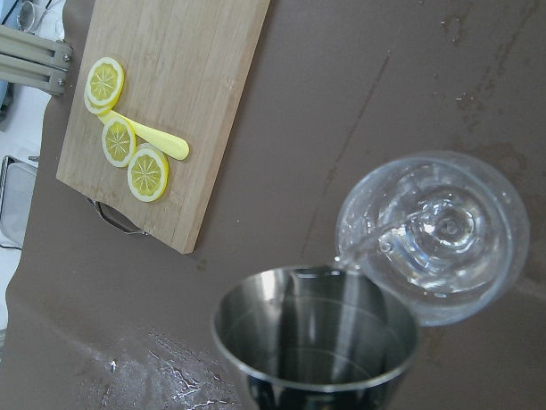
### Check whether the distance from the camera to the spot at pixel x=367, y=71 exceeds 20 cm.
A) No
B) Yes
B

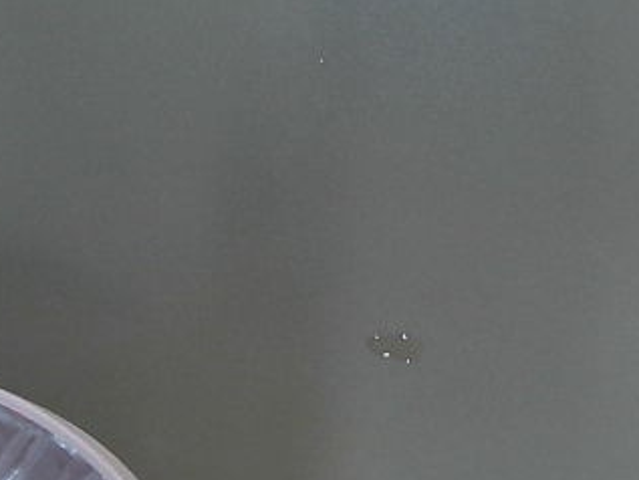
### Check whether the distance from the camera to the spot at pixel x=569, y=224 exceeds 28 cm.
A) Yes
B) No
A

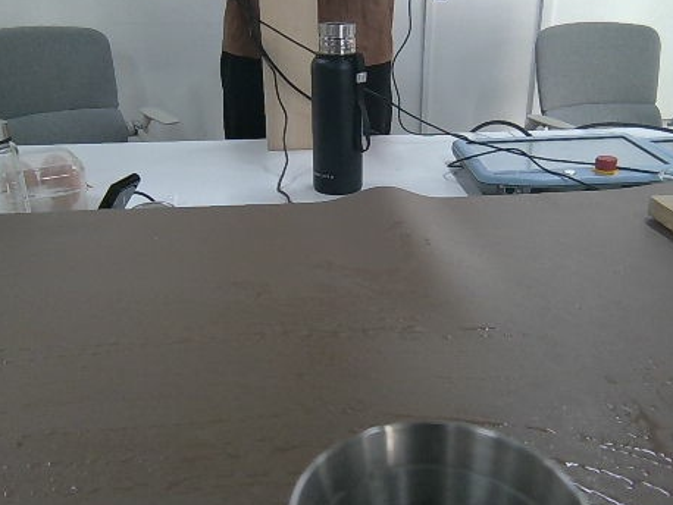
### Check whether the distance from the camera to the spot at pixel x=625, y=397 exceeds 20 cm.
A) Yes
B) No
A

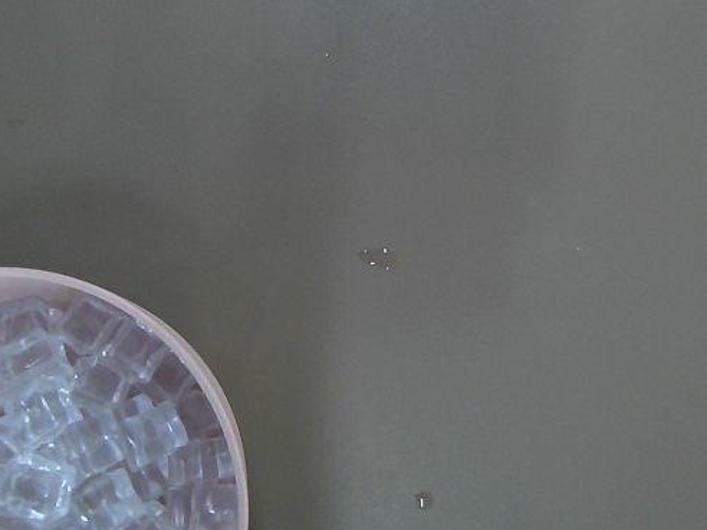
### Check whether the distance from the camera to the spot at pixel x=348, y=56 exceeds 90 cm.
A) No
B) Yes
A

